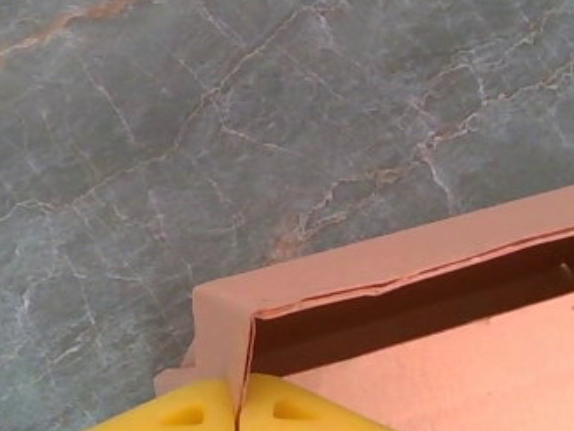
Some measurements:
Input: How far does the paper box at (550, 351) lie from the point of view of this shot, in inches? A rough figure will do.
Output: That's 5 in.
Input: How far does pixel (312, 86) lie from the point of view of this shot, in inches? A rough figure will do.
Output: That's 9 in.
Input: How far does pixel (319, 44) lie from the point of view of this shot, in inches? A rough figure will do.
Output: That's 9 in.
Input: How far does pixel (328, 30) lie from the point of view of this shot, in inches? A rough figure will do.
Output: That's 9 in.
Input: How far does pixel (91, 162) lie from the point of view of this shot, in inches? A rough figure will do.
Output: That's 8 in.
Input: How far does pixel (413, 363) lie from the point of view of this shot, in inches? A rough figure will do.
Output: That's 5 in.
